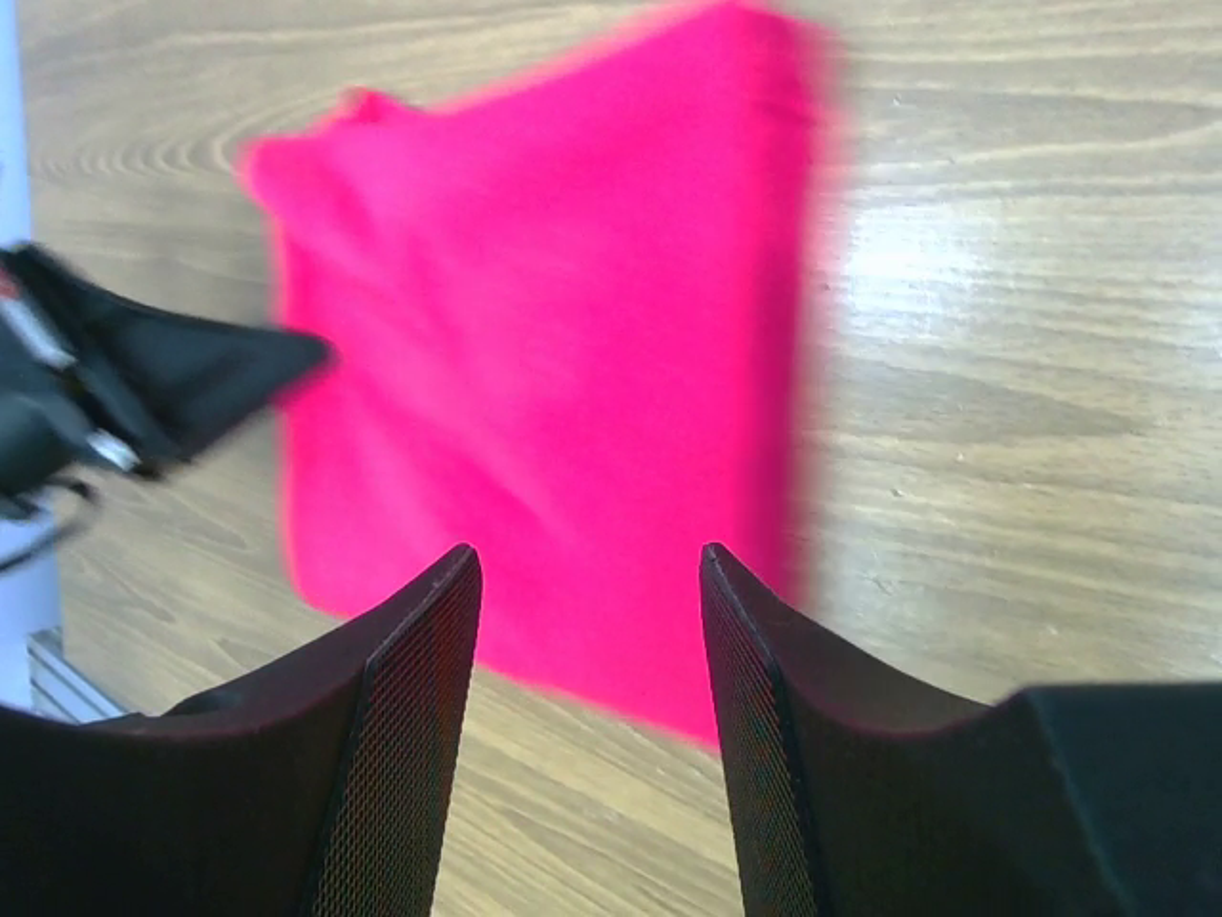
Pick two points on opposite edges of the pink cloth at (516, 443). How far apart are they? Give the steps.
Real span: about 22.2 cm
Endpoints: (502, 671), (539, 73)
Span in the image = sqrt((539 - 502)^2 + (671 - 73)^2) = 599 px
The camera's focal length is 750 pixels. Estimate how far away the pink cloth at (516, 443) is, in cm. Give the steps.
Depth = focal length * real span / span in the image = 750 * 22.2 / 599 = 27.8 cm
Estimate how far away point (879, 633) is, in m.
0.229
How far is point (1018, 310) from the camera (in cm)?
19.6
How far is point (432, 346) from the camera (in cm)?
30.1
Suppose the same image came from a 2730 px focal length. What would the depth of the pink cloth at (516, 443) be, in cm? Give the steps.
Depth = focal length * real span / span in the image = 2730 * 22.2 / 599 = 101.2 cm
